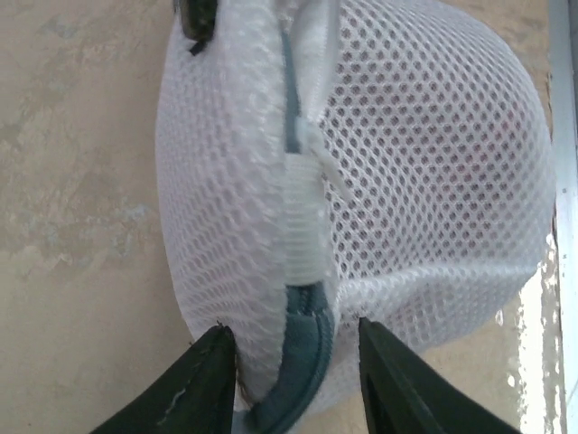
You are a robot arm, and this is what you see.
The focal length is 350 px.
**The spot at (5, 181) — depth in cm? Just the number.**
30.4

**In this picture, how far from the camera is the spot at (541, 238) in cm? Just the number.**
12.6

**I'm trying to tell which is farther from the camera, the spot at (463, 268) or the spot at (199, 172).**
spot at (463, 268)

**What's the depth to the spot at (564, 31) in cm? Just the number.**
24.7

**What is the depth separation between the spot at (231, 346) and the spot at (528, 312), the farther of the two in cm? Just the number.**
9.7

